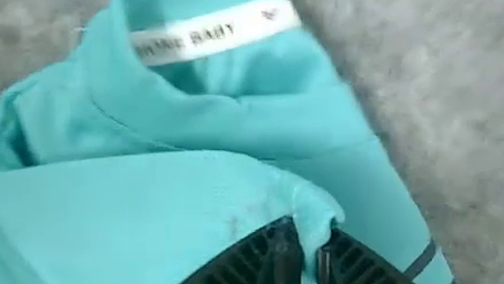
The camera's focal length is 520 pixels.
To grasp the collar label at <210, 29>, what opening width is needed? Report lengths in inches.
0.5 inches
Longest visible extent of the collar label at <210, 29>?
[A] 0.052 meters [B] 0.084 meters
A
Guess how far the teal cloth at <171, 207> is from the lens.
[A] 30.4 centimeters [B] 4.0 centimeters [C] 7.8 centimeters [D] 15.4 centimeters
D
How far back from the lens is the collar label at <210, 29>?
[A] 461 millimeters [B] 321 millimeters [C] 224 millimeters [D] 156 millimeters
D
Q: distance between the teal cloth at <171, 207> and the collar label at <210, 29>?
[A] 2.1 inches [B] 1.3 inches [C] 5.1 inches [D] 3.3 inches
A
